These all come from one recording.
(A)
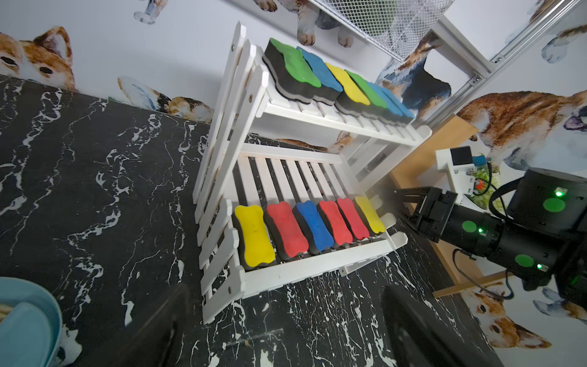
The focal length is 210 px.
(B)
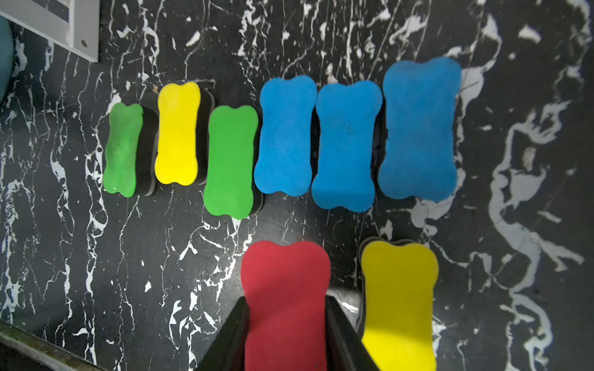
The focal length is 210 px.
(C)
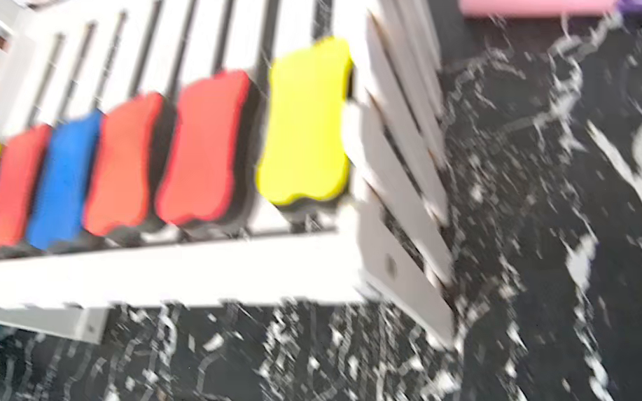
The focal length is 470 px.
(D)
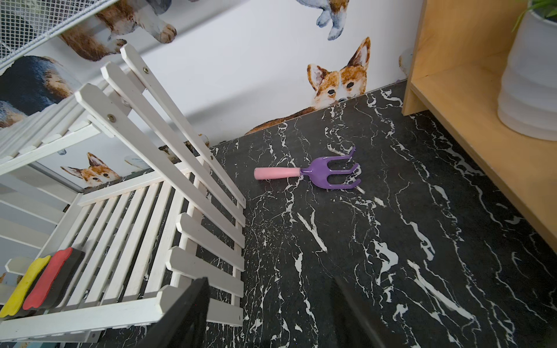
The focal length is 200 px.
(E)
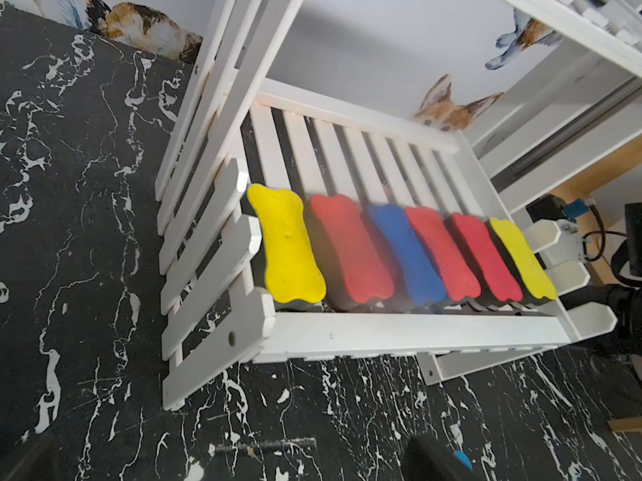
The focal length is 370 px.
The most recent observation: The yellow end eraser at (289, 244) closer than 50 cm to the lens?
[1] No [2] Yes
2
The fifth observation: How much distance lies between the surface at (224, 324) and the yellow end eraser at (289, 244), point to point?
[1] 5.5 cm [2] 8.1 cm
1
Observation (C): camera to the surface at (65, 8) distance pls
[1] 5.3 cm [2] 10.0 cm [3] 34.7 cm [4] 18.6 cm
3
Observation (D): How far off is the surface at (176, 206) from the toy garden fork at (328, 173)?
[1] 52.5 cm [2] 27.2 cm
2
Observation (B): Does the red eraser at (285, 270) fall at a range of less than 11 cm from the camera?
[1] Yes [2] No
1
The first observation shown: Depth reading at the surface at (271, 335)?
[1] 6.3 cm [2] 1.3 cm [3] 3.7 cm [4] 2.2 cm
1
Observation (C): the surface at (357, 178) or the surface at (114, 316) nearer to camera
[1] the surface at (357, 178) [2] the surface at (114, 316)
1
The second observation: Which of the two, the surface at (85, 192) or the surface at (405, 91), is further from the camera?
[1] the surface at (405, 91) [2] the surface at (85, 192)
2
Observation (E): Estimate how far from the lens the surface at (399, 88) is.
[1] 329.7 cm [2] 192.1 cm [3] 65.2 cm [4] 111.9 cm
3
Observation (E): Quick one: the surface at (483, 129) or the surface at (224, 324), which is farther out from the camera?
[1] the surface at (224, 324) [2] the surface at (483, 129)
2
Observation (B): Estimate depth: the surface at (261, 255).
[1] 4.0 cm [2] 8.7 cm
2
